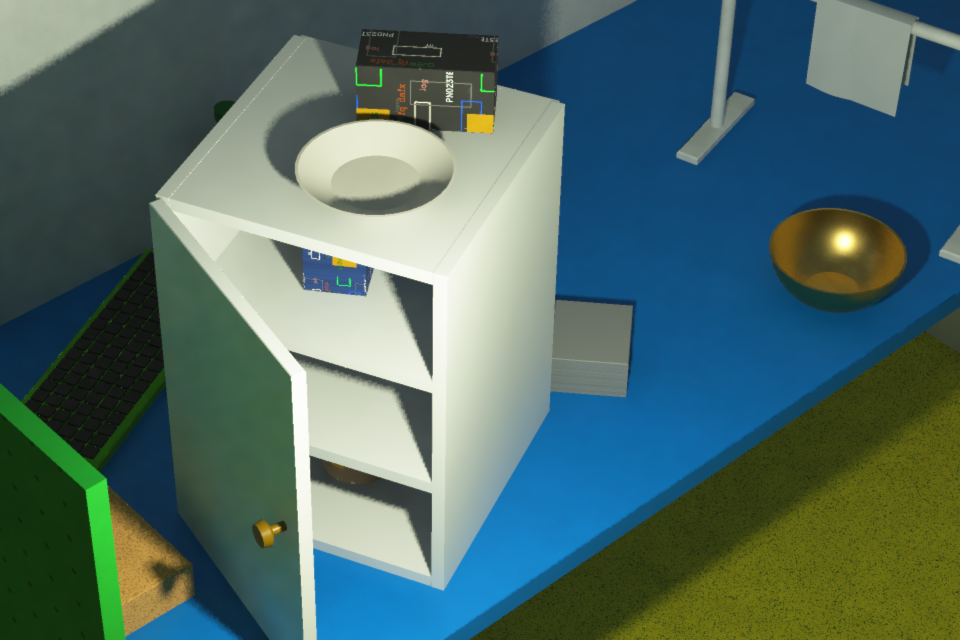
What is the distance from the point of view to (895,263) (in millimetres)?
2784

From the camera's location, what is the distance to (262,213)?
2.221 m

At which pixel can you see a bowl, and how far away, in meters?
(836, 258), 2.835 meters

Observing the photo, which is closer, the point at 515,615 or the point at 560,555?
the point at 560,555

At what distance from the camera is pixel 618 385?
2.646 metres

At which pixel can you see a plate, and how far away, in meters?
[375, 168], 2.271 meters

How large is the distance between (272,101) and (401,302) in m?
0.242

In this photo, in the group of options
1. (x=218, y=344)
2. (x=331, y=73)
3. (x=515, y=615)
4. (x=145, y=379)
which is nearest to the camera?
(x=218, y=344)

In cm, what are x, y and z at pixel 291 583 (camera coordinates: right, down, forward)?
(-18.0, 25.2, 224.4)

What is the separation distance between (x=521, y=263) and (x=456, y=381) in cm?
16.8

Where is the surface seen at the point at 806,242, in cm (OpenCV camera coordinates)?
(39.4, -9.3, 283.2)

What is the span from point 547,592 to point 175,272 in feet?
4.226

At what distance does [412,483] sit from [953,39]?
89.7 cm

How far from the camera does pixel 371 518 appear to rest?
97.87 inches

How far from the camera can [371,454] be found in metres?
2.365

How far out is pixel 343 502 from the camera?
8.213ft

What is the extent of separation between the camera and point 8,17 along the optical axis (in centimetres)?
250.6

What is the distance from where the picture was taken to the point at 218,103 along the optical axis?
107.44 inches

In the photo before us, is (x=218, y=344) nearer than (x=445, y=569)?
Yes
